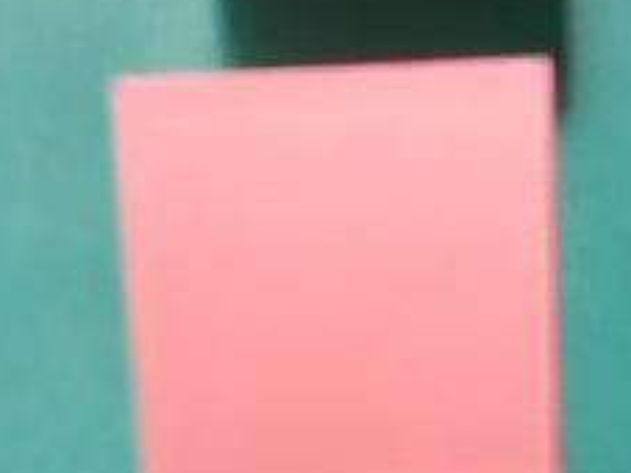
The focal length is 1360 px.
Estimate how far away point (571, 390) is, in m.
0.13
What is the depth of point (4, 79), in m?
0.12
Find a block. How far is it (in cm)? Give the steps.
Location: (340, 226)
Endpoints: (126, 297), (553, 273)
Apparent span = √((553 − 126)² + (297 − 273)²) = 428 px
Real span ≈ 3.0 cm
Distance = focal length × real span ÷ apparent span = 1360 × 3.0 ÷ 428 = 9.5 cm
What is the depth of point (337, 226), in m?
0.10
